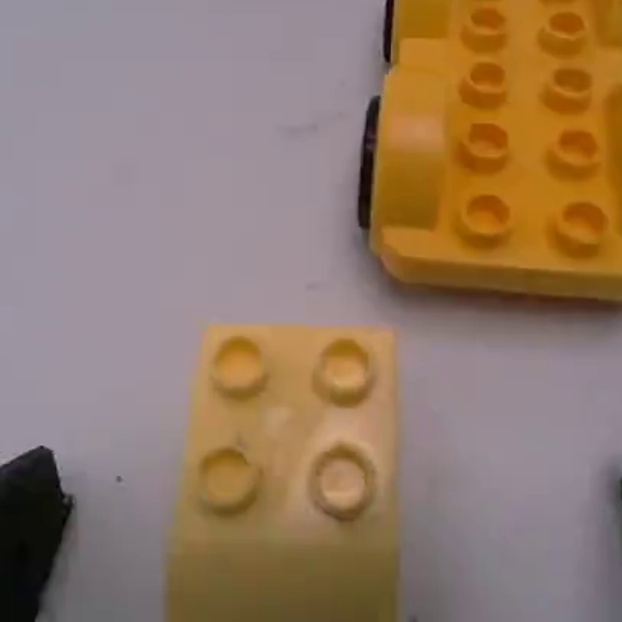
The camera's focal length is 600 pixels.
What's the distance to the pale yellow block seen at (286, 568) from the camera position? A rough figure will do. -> 7 centimeters.
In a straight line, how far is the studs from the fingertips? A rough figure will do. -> 2 centimeters.
